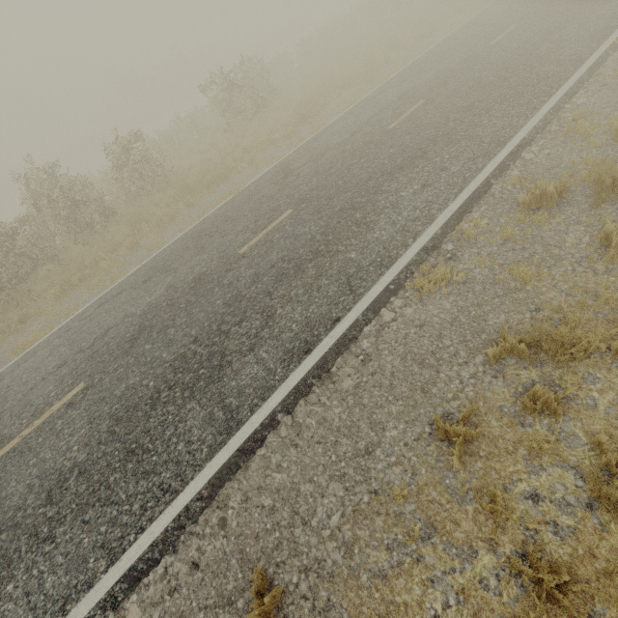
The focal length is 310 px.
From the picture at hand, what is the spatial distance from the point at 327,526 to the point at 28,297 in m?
13.5

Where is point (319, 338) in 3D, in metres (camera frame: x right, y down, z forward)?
(0.16, 0.45, 4.75)

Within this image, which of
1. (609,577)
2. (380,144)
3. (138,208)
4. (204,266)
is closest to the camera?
(609,577)

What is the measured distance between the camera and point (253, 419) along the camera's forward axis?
421 centimetres

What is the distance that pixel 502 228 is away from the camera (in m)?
4.92

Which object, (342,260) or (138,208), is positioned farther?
(138,208)

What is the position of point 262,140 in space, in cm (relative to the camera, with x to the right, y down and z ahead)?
(-198, -712, 1306)

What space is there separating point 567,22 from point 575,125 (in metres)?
6.71

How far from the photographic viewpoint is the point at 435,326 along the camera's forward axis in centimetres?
434

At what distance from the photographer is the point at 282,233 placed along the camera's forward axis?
7.16 meters

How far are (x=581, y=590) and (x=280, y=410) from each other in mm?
3186

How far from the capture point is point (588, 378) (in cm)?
326

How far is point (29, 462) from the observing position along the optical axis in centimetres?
510

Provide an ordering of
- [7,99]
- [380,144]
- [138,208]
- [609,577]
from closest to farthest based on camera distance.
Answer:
1. [609,577]
2. [380,144]
3. [138,208]
4. [7,99]

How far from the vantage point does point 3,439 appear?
5.75 meters

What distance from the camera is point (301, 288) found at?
5629mm

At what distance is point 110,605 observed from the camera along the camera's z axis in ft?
11.1

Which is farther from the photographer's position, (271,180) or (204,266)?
(271,180)

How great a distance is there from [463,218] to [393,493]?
4679 millimetres

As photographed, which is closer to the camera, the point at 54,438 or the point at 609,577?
the point at 609,577

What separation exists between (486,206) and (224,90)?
1644 centimetres

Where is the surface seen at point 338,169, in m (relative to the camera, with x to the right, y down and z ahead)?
(0.80, -3.78, 8.38)
